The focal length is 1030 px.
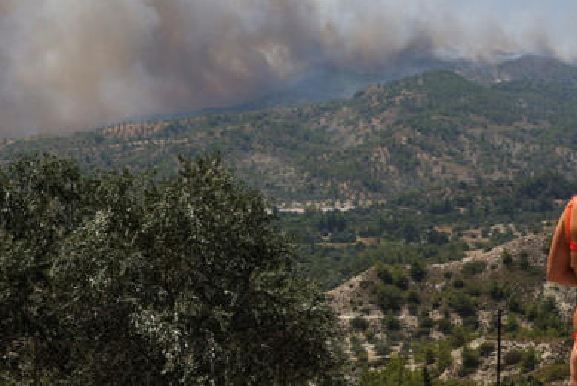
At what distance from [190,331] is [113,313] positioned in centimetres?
253

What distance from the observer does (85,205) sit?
106ft

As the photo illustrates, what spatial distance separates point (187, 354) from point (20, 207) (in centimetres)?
873

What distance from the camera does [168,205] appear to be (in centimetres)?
2867

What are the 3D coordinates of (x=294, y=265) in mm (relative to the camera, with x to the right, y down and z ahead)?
(188, 2111, 30247)

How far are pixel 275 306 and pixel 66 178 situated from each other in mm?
8930

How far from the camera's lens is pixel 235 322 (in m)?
28.2

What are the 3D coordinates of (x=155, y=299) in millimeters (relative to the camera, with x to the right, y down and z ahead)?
(-3565, 2855, 28001)

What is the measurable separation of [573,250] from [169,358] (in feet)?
68.9

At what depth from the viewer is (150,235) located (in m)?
28.7

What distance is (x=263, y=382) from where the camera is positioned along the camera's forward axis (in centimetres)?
2786

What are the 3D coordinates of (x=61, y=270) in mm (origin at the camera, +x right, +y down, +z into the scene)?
(-6045, 2090, 28059)

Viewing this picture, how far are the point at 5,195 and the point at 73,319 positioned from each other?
5641 mm

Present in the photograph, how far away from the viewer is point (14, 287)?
30863mm

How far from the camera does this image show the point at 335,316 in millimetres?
29365

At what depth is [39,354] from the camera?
3062 cm

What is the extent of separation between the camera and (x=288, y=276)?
94.5 feet

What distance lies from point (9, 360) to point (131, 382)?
4939 mm
